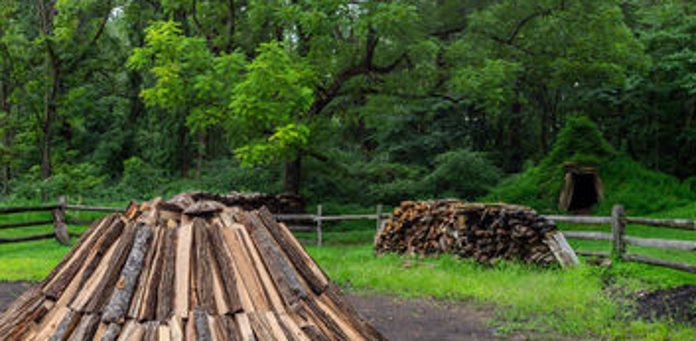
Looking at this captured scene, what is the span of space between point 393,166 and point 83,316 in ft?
52.0

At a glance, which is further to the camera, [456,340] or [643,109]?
[643,109]

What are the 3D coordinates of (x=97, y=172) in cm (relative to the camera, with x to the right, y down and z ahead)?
(-962, 9, 2697)

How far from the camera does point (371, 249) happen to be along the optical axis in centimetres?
1493

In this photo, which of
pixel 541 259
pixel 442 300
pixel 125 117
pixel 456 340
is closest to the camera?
pixel 456 340

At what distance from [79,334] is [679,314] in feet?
20.0

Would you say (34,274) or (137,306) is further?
(34,274)

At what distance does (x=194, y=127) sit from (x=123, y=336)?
12.6m

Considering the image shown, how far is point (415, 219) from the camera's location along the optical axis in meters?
13.8

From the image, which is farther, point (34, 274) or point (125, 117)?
point (125, 117)

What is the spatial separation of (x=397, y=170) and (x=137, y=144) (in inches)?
508

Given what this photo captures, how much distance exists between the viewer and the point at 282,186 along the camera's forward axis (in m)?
19.8

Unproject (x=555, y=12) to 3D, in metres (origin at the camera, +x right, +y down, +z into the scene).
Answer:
(5.26, -4.00, 17.18)

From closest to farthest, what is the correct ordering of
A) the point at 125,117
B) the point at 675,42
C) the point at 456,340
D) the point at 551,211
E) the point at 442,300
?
the point at 456,340 < the point at 442,300 < the point at 551,211 < the point at 675,42 < the point at 125,117

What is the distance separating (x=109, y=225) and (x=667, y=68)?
1904 cm

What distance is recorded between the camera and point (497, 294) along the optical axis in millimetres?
9429

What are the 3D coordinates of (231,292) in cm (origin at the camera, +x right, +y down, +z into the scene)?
(-100, 106, 599)

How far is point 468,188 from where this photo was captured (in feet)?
65.5

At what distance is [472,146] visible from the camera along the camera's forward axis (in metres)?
25.4

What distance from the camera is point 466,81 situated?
643 inches

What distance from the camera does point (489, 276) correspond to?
10921 mm

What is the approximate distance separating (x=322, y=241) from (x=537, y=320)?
9.52 m

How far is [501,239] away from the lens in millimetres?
12119
